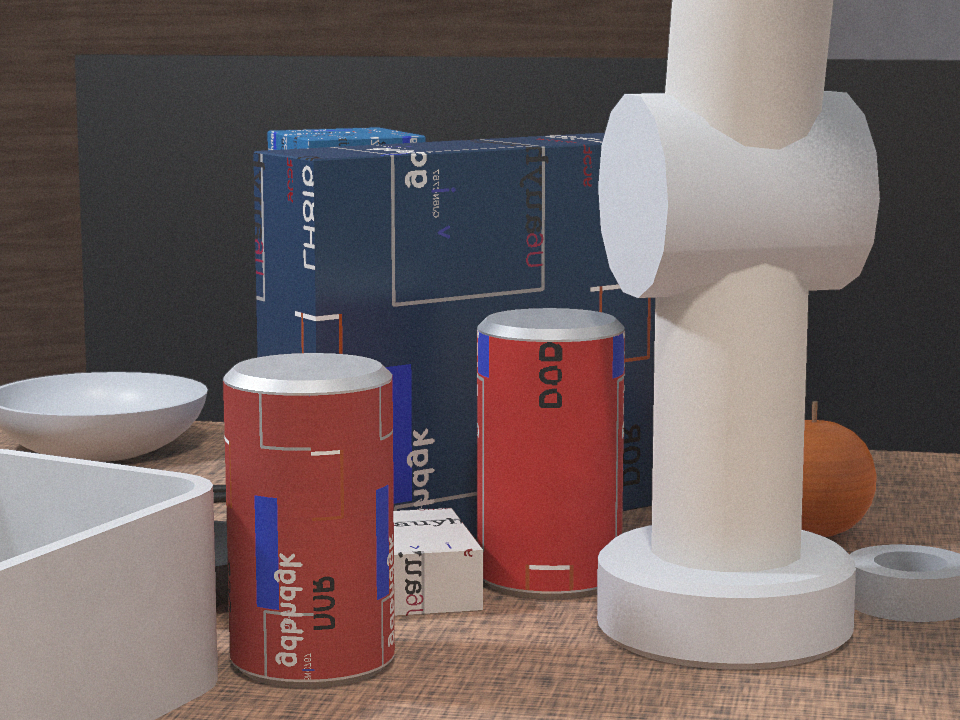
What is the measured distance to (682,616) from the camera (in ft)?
2.65

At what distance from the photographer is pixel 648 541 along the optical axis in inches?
34.17

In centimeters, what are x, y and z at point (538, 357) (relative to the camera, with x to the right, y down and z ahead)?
(2.5, -0.1, 88.0)

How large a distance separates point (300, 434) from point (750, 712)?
0.20m

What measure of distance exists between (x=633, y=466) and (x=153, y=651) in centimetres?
36.5

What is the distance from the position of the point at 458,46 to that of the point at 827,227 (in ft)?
11.82

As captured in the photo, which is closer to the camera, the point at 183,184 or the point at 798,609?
the point at 798,609

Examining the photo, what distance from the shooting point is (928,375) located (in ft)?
4.75

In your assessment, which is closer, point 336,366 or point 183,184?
point 336,366

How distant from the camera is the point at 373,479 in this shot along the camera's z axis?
0.78 m

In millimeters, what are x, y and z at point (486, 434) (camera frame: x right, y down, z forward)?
(3, 33, 903)

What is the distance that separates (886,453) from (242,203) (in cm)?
56.4

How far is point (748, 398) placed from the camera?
81.0 cm

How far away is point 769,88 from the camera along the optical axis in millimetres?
781

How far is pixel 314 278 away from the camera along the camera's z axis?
0.93 metres

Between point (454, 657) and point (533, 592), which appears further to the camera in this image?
point (533, 592)

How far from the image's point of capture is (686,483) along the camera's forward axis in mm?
823
